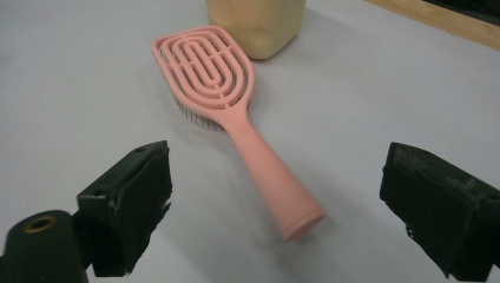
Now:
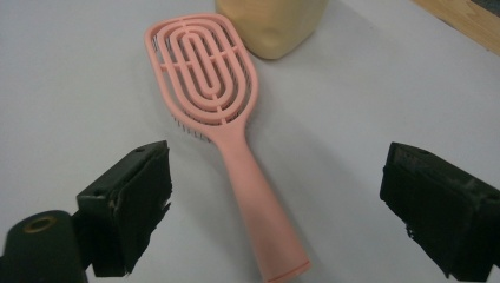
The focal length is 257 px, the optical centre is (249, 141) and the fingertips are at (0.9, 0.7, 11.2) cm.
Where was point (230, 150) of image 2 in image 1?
[235, 128]
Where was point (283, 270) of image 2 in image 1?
[299, 217]
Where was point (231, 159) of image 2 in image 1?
[237, 134]
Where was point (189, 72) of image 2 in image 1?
[192, 69]
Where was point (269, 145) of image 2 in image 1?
[271, 128]
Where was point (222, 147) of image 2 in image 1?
[227, 126]
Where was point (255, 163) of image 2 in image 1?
[260, 138]
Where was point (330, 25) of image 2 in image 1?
[310, 30]
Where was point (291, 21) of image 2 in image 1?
[276, 19]
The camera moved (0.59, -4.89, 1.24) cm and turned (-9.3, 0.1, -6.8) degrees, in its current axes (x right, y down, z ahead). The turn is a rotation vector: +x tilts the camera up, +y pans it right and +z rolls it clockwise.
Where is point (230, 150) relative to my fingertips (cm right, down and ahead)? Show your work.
Same point in image 1: (235, 128)
Lens distortion: small
With the camera's turn undone = (235, 128) rotated by (9.3, -0.1, 6.8) degrees = (238, 84)
Disparity in y = 84 - 150 = -66 px
Pixels from centre = 84 - 141 = -57 px
Depth = (focal length * move down - pixels from centre * move ahead) / disparity = (257 * (-4.89) - (-57) * 1.24) / (-66) = (-1256.73 - (-70.68)) / (-66) = -1186.05 / (-66) = 18.0 cm
Right of the camera = (x - centre x) * depth / focal length = (230 - 249) * 18.0 / 257 = -1.3 cm
Down from the camera = (y - centre y) * depth / focal length = (150 - 141) * 18.0 / 257 = 0.6 cm
From the fingertips = (right, down, depth) - fingertips = (-1.3, 0.6, 18.0) - (0.9, 0.7, 11.2) = (-2.2, -0.1, 6.8) cm
Between the fingers? no
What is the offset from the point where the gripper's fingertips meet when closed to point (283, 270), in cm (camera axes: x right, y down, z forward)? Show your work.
Same point in image 1: (299, 217)
Lens distortion: small
With the camera's turn undone = (299, 217) rotated by (9.3, -0.1, 6.8) degrees = (290, 179)
Disparity in y = 179 - 270 = -91 px
Pixels from centre = 179 - 141 = 38 px
Depth = (focal length * move down - pixels from centre * move ahead) / disparity = (257 * (-4.89) - 38 * 1.24) / (-91) = (-1256.73 - 47.12) / (-91) = -1303.85 / (-91) = 14.3 cm
Right of the camera = (x - centre x) * depth / focal length = (283 - 249) * 14.3 / 257 = 1.9 cm
Down from the camera = (y - centre y) * depth / focal length = (270 - 141) * 14.3 / 257 = 7.2 cm
From the fingertips = (right, down, depth) - fingertips = (1.9, 7.2, 14.3) - (0.9, 0.7, 11.2) = (1.0, 6.5, 3.1) cm
Between the fingers? no
